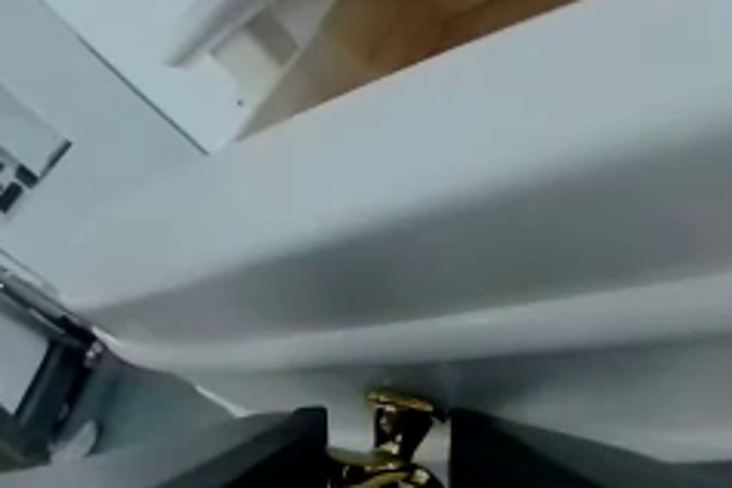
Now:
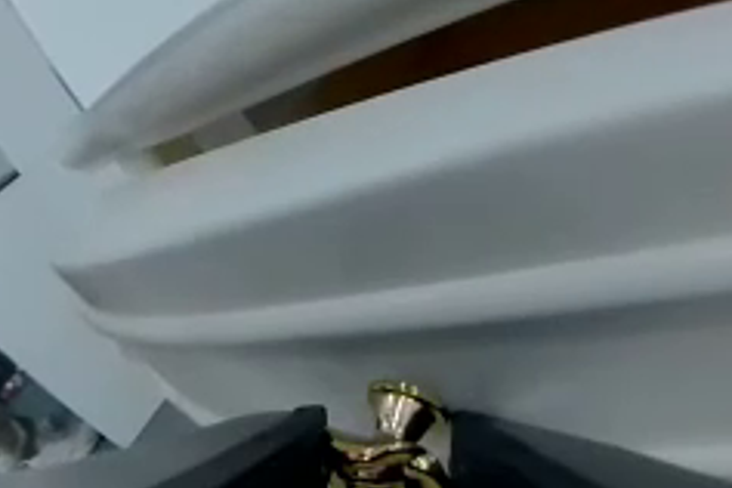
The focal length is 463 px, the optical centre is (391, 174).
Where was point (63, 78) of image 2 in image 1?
[97, 51]
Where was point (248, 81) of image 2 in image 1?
out of view
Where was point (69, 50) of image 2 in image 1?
[98, 25]
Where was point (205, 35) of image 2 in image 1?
out of view
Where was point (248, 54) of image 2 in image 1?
out of view
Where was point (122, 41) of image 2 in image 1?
out of view
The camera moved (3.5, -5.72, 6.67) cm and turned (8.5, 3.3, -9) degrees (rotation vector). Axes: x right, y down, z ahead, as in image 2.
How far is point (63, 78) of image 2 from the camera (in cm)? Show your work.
Match in image 1: (97, 51)
Lens distortion: too large to triangulate
Estimated depth ≈ 111.1 cm
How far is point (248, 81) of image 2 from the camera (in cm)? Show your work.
Match in image 1: out of view, so can't triangulate
Estimated depth ≈ 13.9 cm
